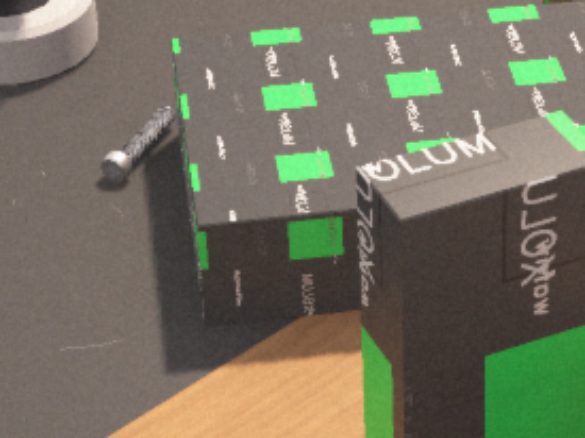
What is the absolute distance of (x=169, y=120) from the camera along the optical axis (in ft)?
3.721

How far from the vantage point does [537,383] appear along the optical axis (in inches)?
33.31

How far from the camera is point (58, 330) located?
1.008 metres

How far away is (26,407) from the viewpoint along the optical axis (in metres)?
0.965

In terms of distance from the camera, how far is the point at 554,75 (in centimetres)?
106.1

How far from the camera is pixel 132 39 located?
1222 mm

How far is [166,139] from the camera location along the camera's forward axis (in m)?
1.136
